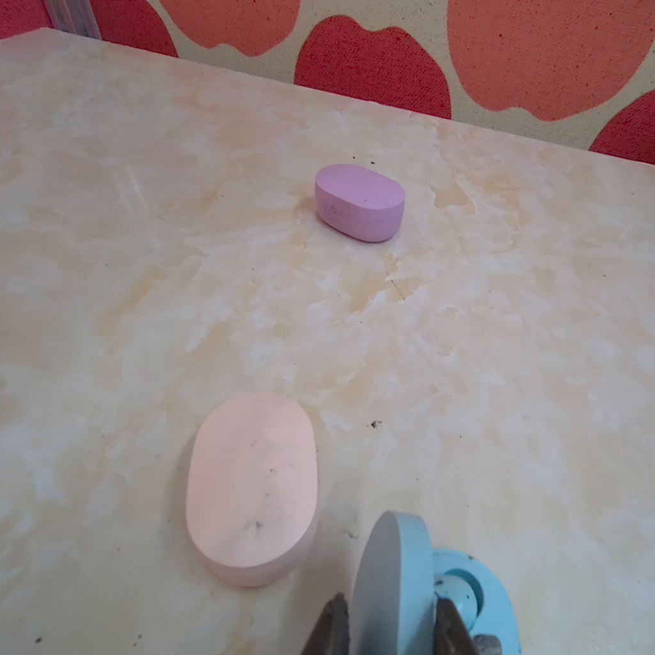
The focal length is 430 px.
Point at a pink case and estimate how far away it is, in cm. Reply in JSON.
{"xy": [358, 197], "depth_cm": 25.6}
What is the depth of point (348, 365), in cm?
20.3
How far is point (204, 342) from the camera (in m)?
0.203
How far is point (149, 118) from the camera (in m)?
0.349
